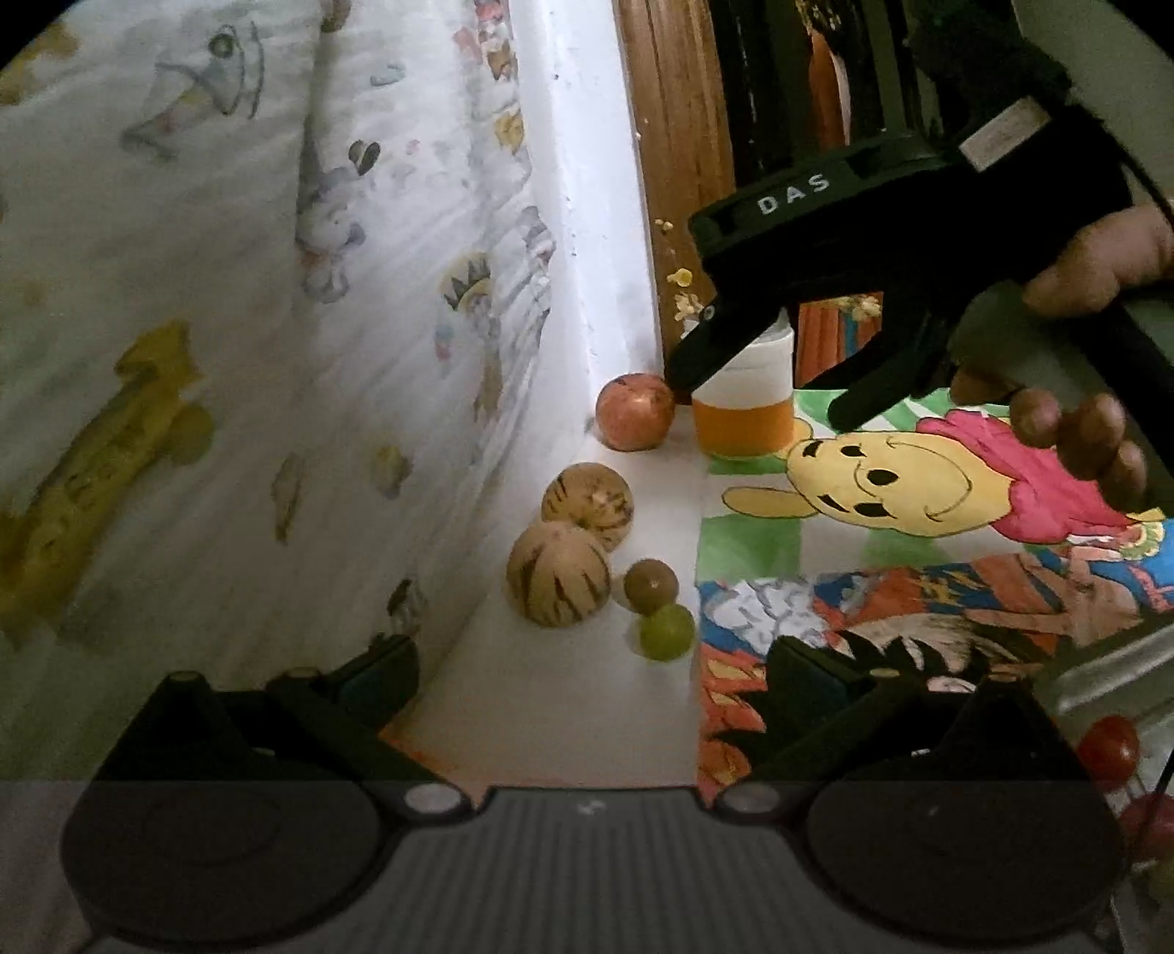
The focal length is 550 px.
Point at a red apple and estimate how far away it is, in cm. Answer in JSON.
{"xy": [636, 422], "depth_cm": 42.0}
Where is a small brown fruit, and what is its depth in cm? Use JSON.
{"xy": [650, 585], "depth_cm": 26.1}
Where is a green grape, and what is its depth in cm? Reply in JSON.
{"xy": [666, 632], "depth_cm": 23.8}
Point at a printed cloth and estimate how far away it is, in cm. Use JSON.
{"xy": [257, 330], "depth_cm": 11.0}
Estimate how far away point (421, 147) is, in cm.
18.0
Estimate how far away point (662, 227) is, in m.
0.409
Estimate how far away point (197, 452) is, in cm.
9.5
